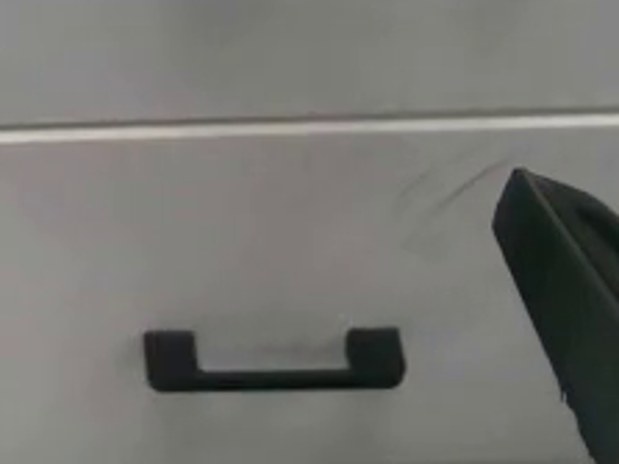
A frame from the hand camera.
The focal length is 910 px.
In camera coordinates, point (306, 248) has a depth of 36 centimetres.
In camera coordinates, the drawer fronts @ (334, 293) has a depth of 38 centimetres.
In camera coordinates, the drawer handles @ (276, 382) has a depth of 38 centimetres.
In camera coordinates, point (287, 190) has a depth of 33 centimetres.
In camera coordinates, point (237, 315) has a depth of 38 centimetres.
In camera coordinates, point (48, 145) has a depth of 29 centimetres.
